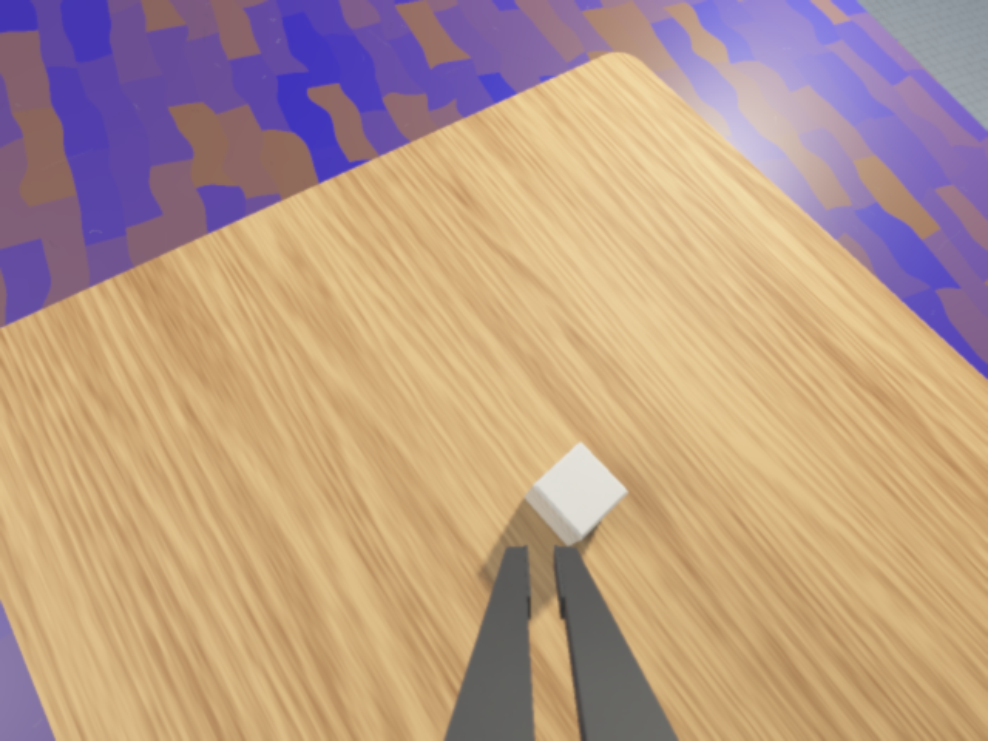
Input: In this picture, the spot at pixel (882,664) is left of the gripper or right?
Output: Right
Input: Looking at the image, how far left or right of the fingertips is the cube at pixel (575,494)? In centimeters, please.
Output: Right by 1.3 cm
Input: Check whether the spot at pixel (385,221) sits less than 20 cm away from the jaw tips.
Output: Yes
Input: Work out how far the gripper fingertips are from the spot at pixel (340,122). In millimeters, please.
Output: 224 mm
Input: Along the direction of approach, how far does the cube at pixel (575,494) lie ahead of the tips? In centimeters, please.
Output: 3.1 cm
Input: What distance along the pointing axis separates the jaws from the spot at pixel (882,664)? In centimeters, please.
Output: 2.1 cm
